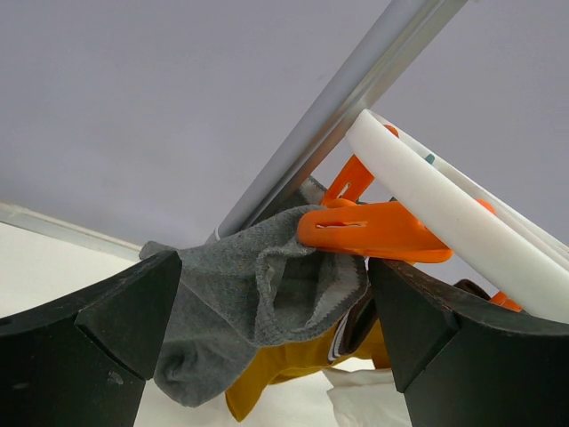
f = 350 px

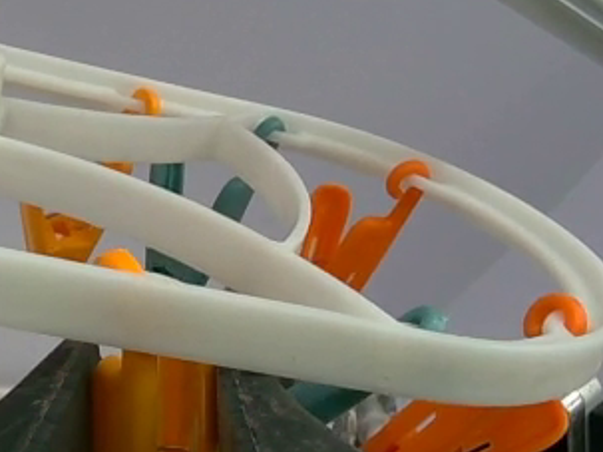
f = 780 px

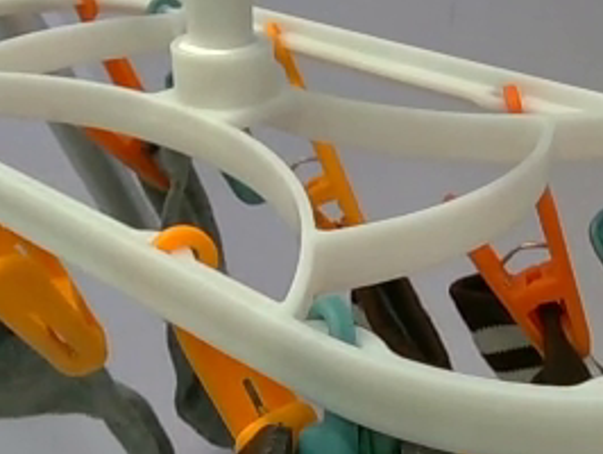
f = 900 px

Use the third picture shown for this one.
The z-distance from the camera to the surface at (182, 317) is 14.2 centimeters.
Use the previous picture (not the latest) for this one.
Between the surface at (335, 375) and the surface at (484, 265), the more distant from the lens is the surface at (484, 265).
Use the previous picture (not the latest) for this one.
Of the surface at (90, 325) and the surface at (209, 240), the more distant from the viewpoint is the surface at (209, 240).
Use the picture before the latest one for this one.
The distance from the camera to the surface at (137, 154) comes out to 19.9 centimeters.
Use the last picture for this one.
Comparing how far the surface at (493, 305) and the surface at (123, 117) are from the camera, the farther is the surface at (493, 305).
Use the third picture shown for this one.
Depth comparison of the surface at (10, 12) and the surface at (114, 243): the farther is the surface at (10, 12).
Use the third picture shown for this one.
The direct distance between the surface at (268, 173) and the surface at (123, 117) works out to 4.4 centimeters.
